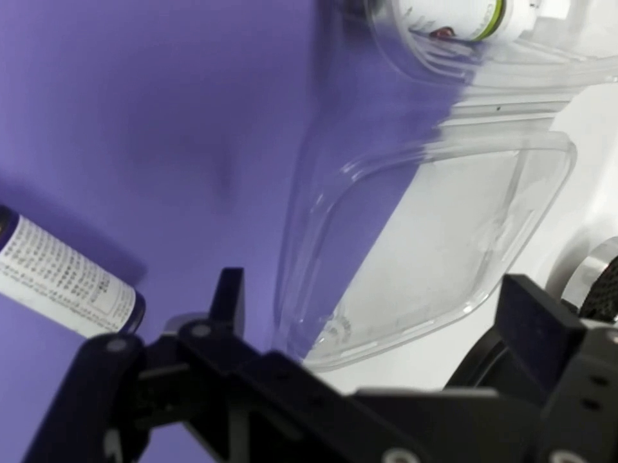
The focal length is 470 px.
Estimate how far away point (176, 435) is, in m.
0.24
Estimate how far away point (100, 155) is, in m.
0.17
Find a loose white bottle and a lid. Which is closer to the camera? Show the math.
Loose white bottle: at (57, 273), depth: about 15.5 cm
Lid: at (436, 231), depth: about 28.9 cm
Comparison: 15.5 < 28.9
Closer to the camera: loose white bottle
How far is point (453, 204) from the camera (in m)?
0.29
